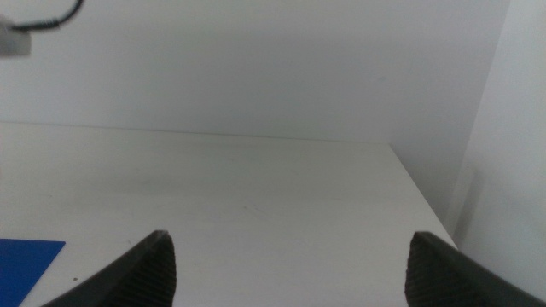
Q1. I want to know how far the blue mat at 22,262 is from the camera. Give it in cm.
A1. Its depth is about 35.5 cm.

